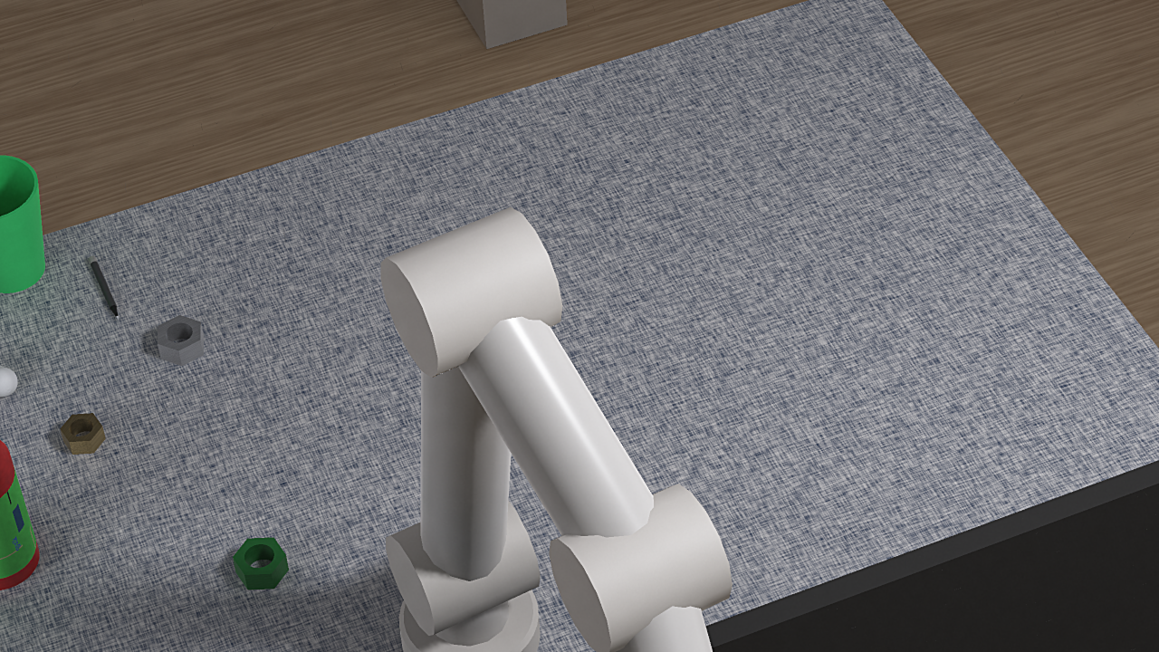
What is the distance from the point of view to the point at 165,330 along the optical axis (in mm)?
2357

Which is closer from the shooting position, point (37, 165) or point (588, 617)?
point (588, 617)

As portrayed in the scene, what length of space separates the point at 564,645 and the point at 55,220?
1.916m

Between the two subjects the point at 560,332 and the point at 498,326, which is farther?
the point at 560,332

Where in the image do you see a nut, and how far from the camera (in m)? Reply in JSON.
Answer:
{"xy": [256, 553], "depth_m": 2.192}

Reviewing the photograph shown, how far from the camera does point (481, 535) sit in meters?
1.967

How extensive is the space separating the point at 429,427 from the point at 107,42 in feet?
7.857

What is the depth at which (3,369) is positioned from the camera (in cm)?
232.5

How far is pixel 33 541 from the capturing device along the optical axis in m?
2.189

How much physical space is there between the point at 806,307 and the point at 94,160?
5.976 feet

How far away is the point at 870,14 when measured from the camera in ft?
8.692

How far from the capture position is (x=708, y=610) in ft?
7.036

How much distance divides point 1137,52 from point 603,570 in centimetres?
250.1

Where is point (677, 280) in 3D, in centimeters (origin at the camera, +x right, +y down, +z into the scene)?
(9.0, -4.2, 240.4)

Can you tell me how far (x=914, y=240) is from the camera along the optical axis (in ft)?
7.964

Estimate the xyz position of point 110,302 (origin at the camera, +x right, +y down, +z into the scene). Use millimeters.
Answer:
(-428, -21, 2403)

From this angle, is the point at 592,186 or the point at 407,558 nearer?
the point at 407,558

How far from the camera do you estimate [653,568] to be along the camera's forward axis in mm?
1719
